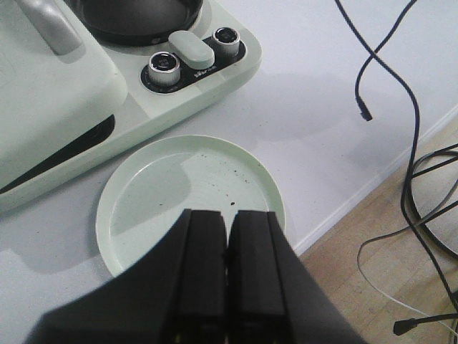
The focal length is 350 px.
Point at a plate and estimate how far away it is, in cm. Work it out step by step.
Position in the image: (177, 173)
Edges: (96, 219), (267, 171)
Apparent span = √((267 − 96)² + (219 − 171)²) = 178 px
Real span ≈ 18.1 cm
Depth = focal length × real span / apparent span = 350 × 18.1 / 178 = 35.6 cm
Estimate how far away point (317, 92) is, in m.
0.486
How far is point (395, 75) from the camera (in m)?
0.518
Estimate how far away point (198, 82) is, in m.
0.391
